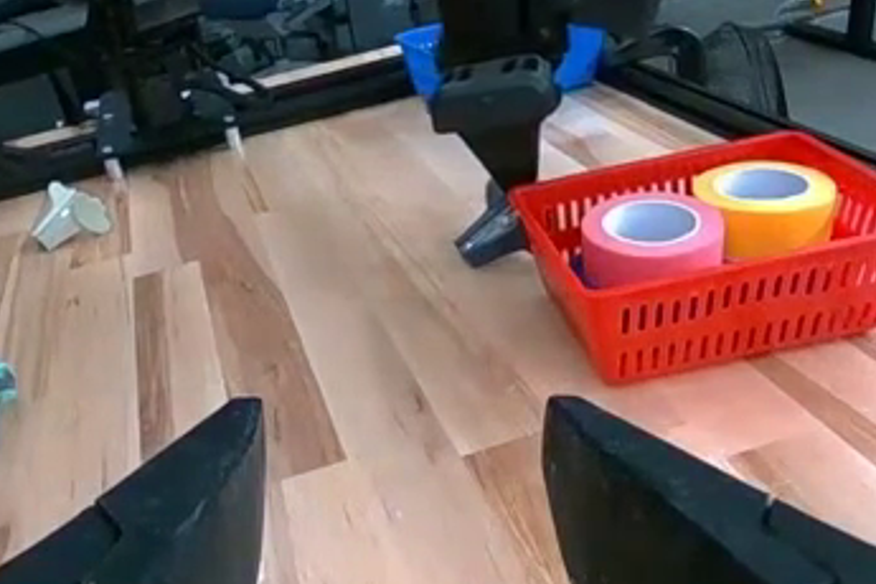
est. distance the yellow tape roll at (770, 196) to the red basket at (816, 295)	0.057 m
the pink tape roll at (653, 234) width estimate	0.057 m
the pink tape roll at (653, 234) depth estimate	0.369 m
